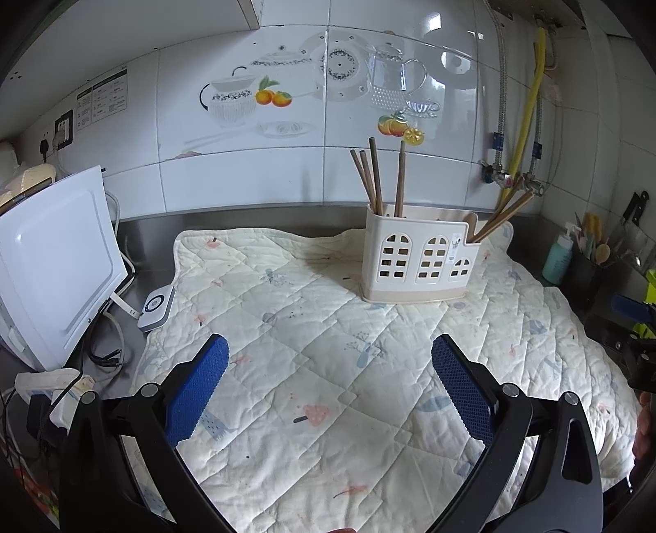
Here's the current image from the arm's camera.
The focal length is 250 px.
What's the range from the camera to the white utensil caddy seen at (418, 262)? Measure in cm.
36.1

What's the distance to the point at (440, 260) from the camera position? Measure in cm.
36.2

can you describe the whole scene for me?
a kitchen counter is covered with a pale quilted cloth, and a white slotted holder with wooden sticks in it stands near the back. behind it is a white tiled wall with pictures of cups and fruit, plus a yellow hose and metal pipes on the right. two black grippers with blue textured pads reach in from the bottom, with a white panel and cables on the left and a bottle and utensils on the right.

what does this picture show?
two black grippers with blue pads over a quilted cloth on a kitchen counter, with a white holder of wooden sticks near a tiled wall.

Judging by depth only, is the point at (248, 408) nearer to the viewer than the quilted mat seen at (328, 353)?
Yes.

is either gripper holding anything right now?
no, both look empty

